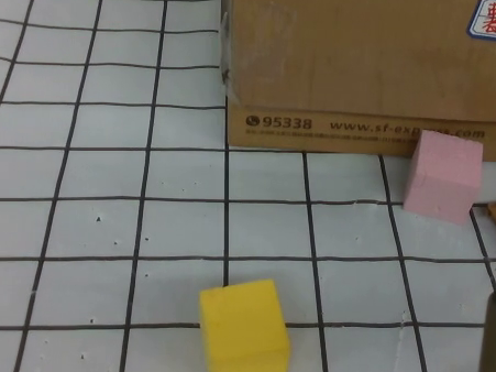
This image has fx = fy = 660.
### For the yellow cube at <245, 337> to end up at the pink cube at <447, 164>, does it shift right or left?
right

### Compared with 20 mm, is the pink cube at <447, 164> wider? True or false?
true

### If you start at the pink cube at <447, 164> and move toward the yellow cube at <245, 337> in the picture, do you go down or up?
down

